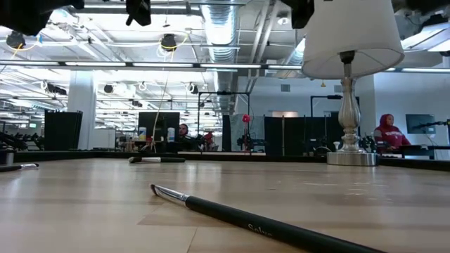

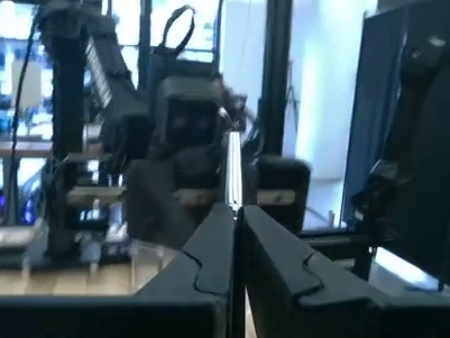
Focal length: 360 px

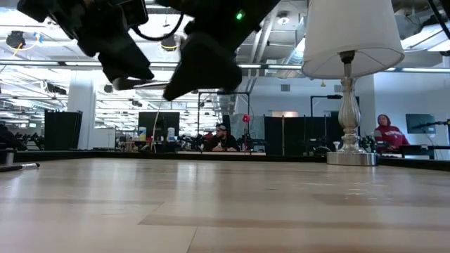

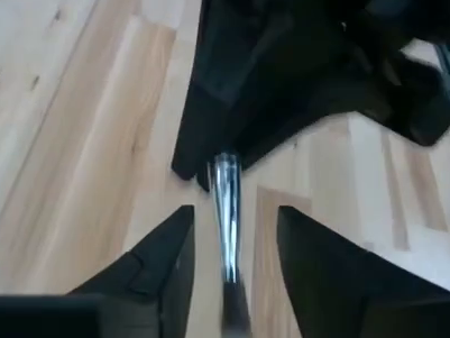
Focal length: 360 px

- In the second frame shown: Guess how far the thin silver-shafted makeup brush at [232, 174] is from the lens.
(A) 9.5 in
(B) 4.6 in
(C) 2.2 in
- (B) 4.6 in
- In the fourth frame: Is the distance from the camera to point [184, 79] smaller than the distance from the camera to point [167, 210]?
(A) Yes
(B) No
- (B) No
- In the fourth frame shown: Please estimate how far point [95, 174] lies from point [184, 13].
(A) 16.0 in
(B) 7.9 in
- (B) 7.9 in
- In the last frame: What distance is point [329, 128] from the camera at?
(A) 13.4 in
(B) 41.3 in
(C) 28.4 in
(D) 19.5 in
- (A) 13.4 in
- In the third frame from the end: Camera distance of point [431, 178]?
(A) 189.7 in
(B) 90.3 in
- (B) 90.3 in
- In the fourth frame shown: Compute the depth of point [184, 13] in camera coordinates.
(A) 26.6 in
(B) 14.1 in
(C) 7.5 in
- (B) 14.1 in
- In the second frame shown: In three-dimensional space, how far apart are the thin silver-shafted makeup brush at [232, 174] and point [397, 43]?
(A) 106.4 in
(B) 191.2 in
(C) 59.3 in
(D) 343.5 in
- (A) 106.4 in
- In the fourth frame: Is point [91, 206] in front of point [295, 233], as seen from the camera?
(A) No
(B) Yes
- (A) No
